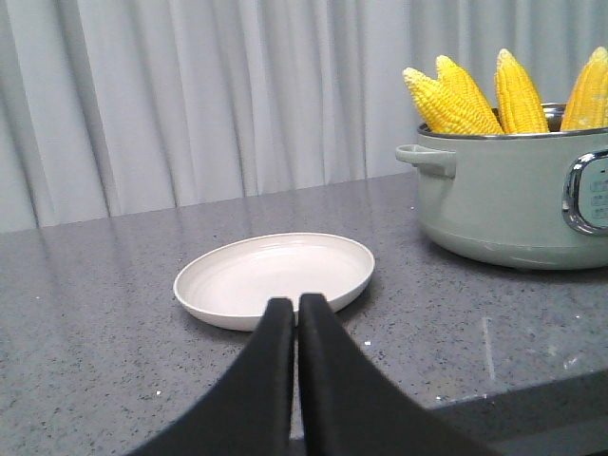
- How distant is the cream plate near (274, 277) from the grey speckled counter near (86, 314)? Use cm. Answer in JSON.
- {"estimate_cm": 19.5}
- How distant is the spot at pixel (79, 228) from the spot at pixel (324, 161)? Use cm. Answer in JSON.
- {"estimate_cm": 45.7}
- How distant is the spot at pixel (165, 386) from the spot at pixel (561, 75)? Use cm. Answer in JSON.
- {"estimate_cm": 97.4}
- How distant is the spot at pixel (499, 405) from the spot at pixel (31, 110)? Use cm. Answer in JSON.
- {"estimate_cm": 81.1}
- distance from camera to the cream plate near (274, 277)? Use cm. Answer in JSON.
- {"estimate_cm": 49.7}
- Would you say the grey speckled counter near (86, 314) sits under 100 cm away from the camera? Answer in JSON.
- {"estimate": true}
